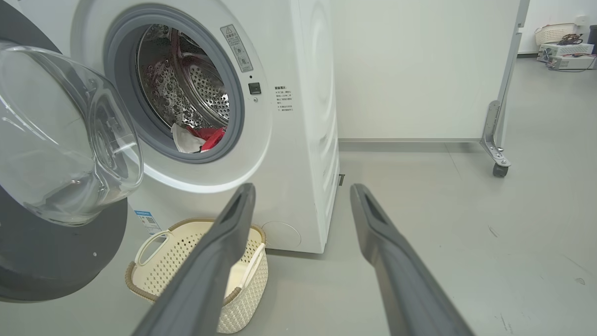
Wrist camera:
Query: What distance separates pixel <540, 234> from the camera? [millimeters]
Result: About 656 millimeters
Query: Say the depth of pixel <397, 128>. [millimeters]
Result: About 1051 millimeters
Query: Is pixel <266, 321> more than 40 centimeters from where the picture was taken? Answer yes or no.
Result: Yes
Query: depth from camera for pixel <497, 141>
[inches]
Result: About 39.1 inches
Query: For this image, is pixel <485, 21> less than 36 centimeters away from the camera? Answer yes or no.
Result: No
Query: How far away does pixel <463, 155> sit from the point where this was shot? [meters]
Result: About 1.065 meters
